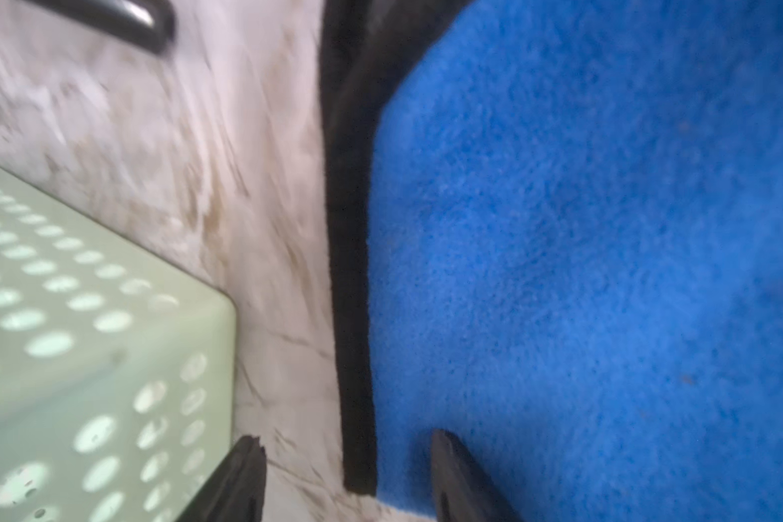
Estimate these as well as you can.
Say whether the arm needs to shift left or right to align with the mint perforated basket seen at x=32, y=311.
Pretty sure it's left.
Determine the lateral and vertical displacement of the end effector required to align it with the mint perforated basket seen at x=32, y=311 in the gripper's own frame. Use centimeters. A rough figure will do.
Shift 9 cm left and 3 cm up.
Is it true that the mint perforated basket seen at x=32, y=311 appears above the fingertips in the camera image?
Yes.
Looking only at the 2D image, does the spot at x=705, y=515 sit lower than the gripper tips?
Yes.
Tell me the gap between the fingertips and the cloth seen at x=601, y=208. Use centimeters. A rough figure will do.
About 8 cm.
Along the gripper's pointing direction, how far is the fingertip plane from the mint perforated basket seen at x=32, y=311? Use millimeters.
Close to 17 mm.
